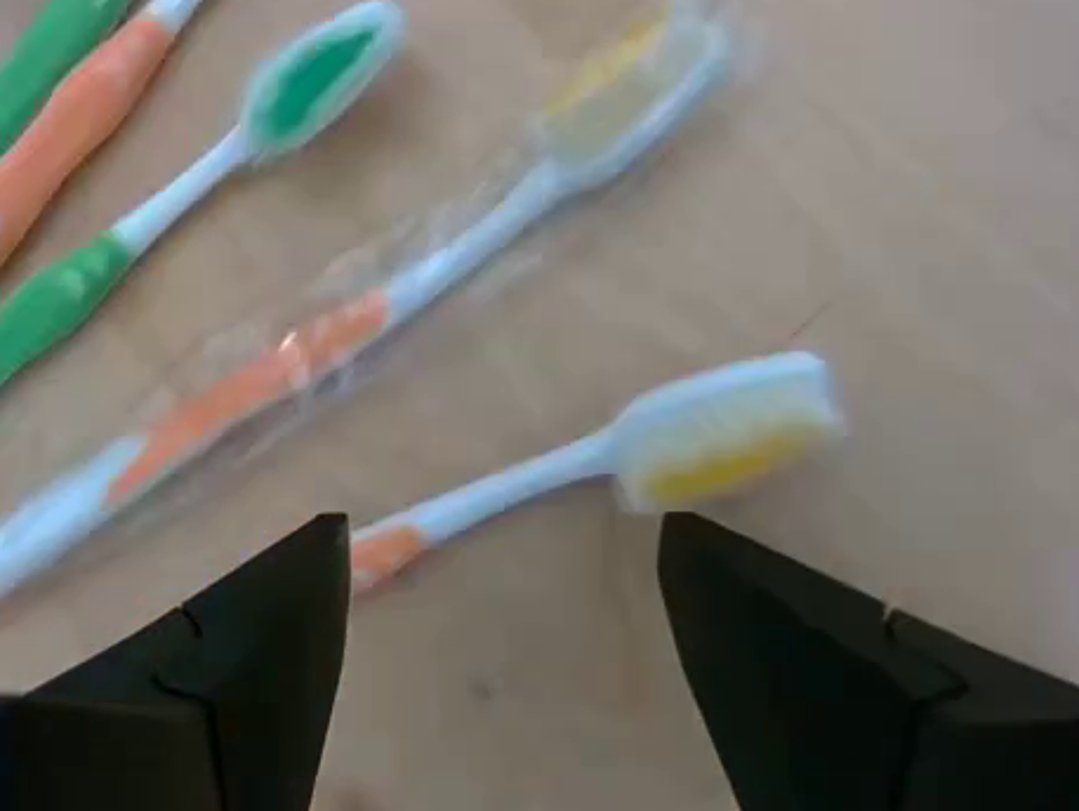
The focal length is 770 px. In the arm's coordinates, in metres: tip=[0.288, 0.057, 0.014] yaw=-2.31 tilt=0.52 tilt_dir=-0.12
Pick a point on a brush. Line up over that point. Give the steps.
Brush: pixel (630, 97)
Going straight down, the gripper lands at: (529, 530)
Offset right in the image ≈ 0.017 m
Offset up in the image ≈ 0.069 m
Image right, in the arm's axes = (cos(yaw), sin(yaw)) = (cos(-2.31), sin(-2.31)) = (-0.674, -0.739)
Image up, in the arm's axes = (-sin(yaw), cos(yaw)) = (0.739, -0.674)
Move = offset right × image right + offset up × image up = 0.017 × (-0.674, -0.739) + 0.069 × (0.739, -0.674) = (0.040, -0.059) m
Goal = tip + move = (0.288, 0.057) + (0.040, -0.059) = (0.328, -0.002) m
Length of the move = √(0.040² + (-0.059)²) = 0.071 m
Lined up before moving (within 0.02 m)? 0.071 ≥ 0.02, so no
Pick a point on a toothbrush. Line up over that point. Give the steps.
Toothbrush: pixel (321, 69)
Going straight down, the gripper lands at: (529, 530)
Offset right in the image ≈ -0.031 m
Offset up in the image ≈ 0.076 m
Image right, in the arm's axes = (cos(yaw), sin(yaw)) = (cos(-2.31), sin(-2.31)) = (-0.674, -0.739)
Image up, in the arm's axes = (-sin(yaw), cos(yaw)) = (0.739, -0.674)
Move = offset right × image right + offset up × image up = -0.031 × (-0.674, -0.739) + 0.076 × (0.739, -0.674) = (0.077, -0.028) m
Goal = tip + move = (0.288, 0.057) + (0.077, -0.028) = (0.365, 0.029) m
Length of the move = √(0.077² + (-0.028)²) = 0.082 m
Lined up before moving (within 0.02 m)? 0.082 ≥ 0.02, so no
